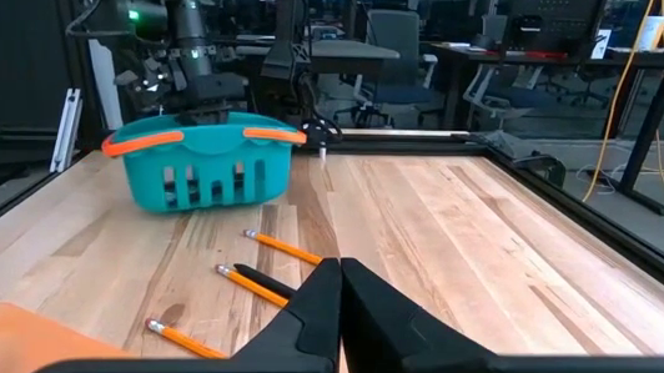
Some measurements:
[INFO] the orange pencil at column 253, row 235 lateral offset from the fingertips: 68 millimetres left
[INFO] Euclidean distance to the teal basket at column 204, row 166 from fingertips: 379 millimetres
[INFO] fingers to the orange pencil at column 253, row 235 forward along the tool axis: 327 millimetres
